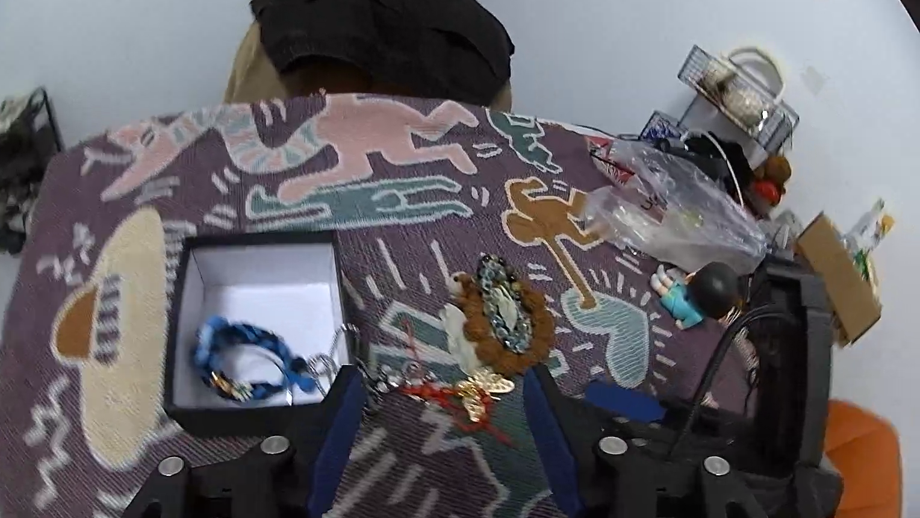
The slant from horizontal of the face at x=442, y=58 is 51°.
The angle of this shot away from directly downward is 45°.
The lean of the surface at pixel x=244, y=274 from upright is 1°.
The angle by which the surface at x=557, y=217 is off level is 0°.
